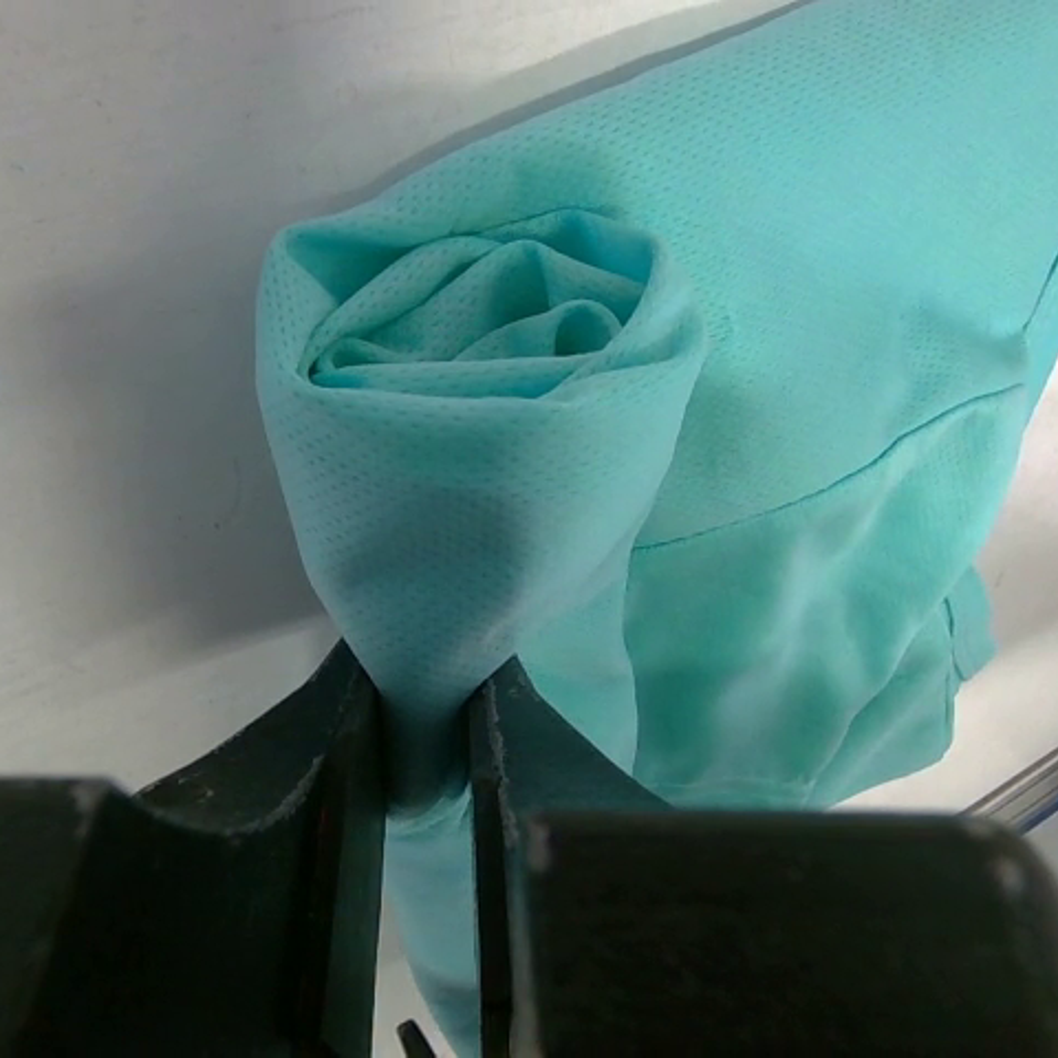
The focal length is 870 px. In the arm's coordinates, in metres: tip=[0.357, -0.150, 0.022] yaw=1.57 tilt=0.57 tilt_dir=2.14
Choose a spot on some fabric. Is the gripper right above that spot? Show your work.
Fabric: at (646, 397)
Spot straight below the gripper: (406, 597)
Offset right in the picture ≈ 0.023 m
Offset up in the picture ≈ 0.049 m
Picture right, in the arm's axes = (cos(yaw), sin(yaw)) = (cos(1.57), sin(1.57)) = (0.001, 1.000)
Picture up, in the arm's axes = (-sin(yaw), cos(yaw)) = (-1.000, 0.001)
Move = offset right × picture right + offset up × picture up = 0.023 × (0.001, 1.000) + 0.049 × (-1.000, 0.001) = (-0.049, 0.023) m
Target = tip + move = (0.357, -0.150) + (-0.049, 0.023) = (0.308, -0.127) m
Distance to move = √((-0.049)² + 0.023²) = 0.054 m
Lined up (within 0.02 m)? 0.054 ≥ 0.02, so no
